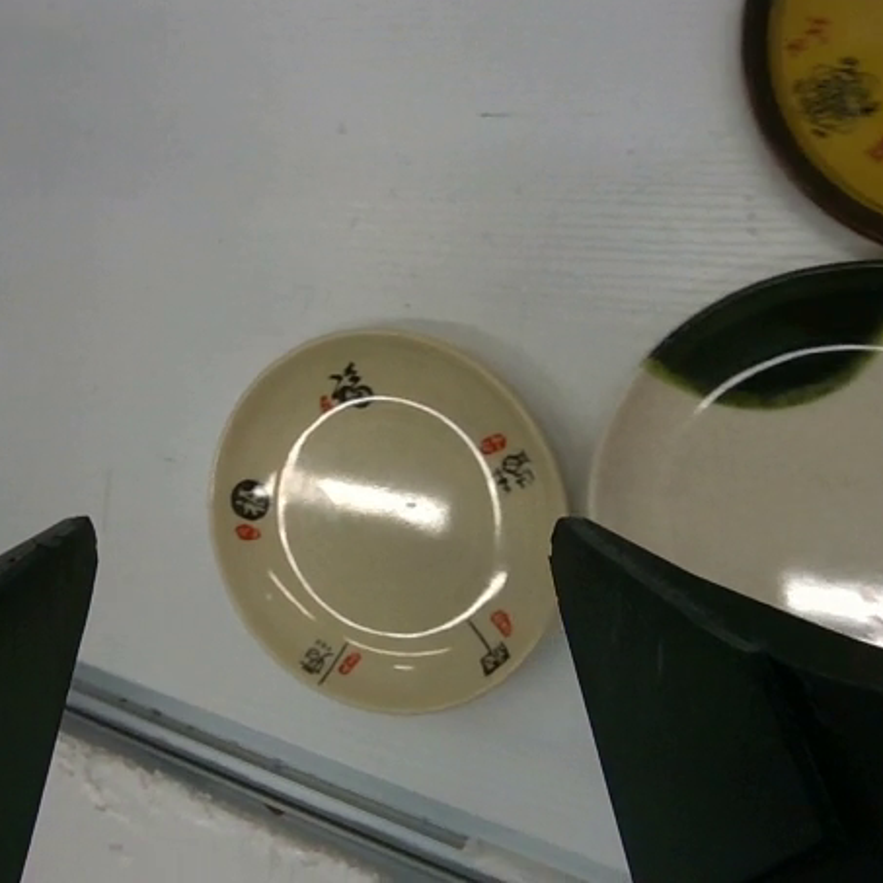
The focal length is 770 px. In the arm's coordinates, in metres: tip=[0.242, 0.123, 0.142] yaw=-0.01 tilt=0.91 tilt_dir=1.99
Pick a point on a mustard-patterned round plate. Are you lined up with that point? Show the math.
Mustard-patterned round plate: at (841, 20)
Spot straight below the gripper: (512, 468)
Error right in the image ≈ 0.100 m
Error up in the image ≈ 0.140 m
Image right, in the arm's axes = (cos(yaw), sin(yaw)) = (cos(-0.01), sin(-0.01)) = (1.000, -0.010)
Image up, in the arm's axes = (-sin(yaw), cos(yaw)) = (0.010, 1.000)
Move = error right * image right + error up * image up = 0.100 * (1.000, -0.010) + 0.140 * (0.010, 1.000) = (0.101, 0.139) m
New position = tip + move = (0.242, 0.123) + (0.101, 0.139) = (0.343, 0.262) m
Distance to move = sqrt(0.101^2 + 0.139^2) = 0.172 m
Lined up (within 0.02 m)? 0.172 >= 0.02, so no
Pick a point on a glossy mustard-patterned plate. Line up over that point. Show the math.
Glossy mustard-patterned plate: at (386, 488)
Spot straight below the gripper: (512, 468)
Error right in the image ≈ -0.051 m
Error up in the image ≈ -0.011 m
Image right, in the arm's axes = (cos(yaw), sin(yaw)) = (cos(-0.01), sin(-0.01)) = (1.000, -0.010)
Image up, in the arm's axes = (-sin(yaw), cos(yaw)) = (0.010, 1.000)
Move = error right * image right + error up * image up = -0.051 * (1.000, -0.010) + (-0.011) * (0.010, 1.000) = (-0.051, -0.010) m
New position = tip + move = (0.242, 0.123) + (-0.051, -0.010) = (0.191, 0.113) m
Distance to move = sqrt((-0.051)^2 + (-0.010)^2) = 0.052 m
Lined up already (within 0.02 m)? 0.052 >= 0.02, so no
